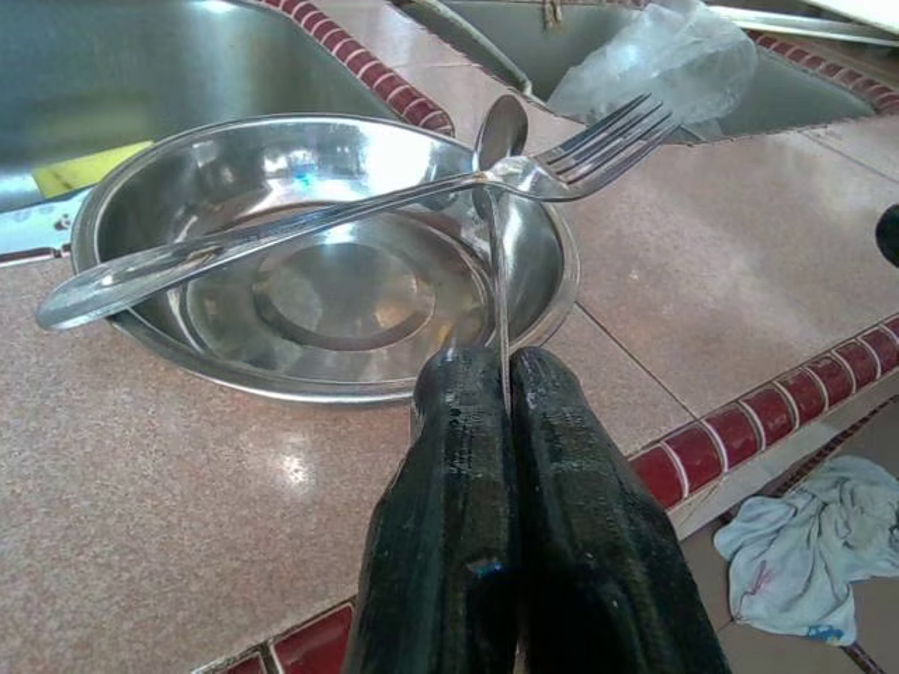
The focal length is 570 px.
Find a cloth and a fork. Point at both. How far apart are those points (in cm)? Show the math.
Cloth: pixel (808, 541), depth ≈ 96.8 cm
Fork: pixel (620, 132), depth ≈ 18.9 cm
Offset in the image plane ≈ 70.4 cm
Depth offset = 96.8 − 18.9 = 77.9 cm
Straight-line distance = √(offset in the image plane² + depth offset²) = √(70.4² + 77.9²) = 105.0 cm
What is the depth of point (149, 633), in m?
0.115
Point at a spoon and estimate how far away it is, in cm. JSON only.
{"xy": [500, 129], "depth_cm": 18.4}
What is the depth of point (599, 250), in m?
0.245
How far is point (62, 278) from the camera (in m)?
0.181
